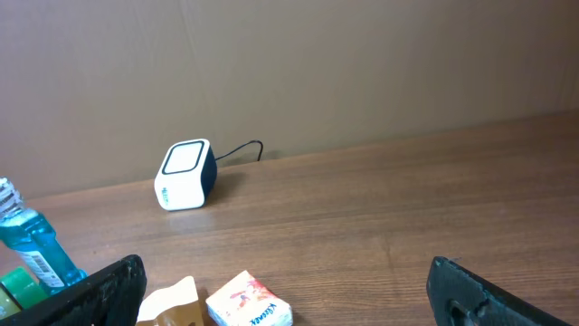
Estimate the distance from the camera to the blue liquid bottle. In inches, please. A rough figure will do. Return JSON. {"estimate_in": 12}
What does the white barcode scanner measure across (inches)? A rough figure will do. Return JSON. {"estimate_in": 4}
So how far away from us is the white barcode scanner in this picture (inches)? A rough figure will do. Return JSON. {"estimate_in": 20}
